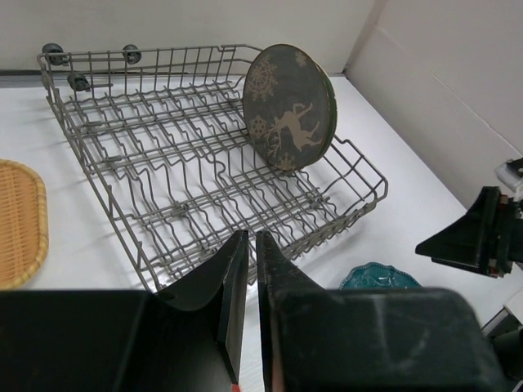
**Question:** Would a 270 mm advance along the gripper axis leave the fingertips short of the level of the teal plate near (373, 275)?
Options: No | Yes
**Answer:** No

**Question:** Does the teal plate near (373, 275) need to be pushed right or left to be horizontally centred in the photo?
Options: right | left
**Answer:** left

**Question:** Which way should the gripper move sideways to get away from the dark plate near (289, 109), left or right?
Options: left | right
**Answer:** left

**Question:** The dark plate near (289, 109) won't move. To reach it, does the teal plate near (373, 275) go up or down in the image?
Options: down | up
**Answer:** up

